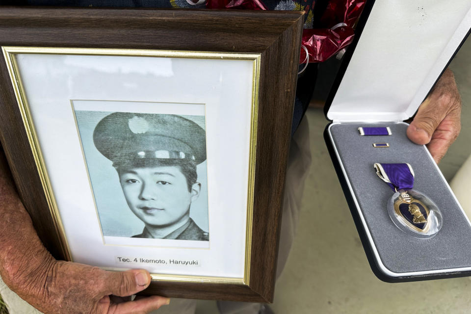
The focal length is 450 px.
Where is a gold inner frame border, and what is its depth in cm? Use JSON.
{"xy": [137, 52], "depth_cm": 32.0}
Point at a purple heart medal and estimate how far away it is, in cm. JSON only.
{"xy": [409, 202], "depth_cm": 39.4}
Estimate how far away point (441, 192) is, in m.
0.416
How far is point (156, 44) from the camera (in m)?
0.318
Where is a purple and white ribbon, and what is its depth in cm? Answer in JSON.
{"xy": [396, 175], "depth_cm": 41.1}
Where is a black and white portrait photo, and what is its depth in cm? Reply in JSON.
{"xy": [147, 173], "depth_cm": 37.2}
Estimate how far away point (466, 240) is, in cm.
38.8
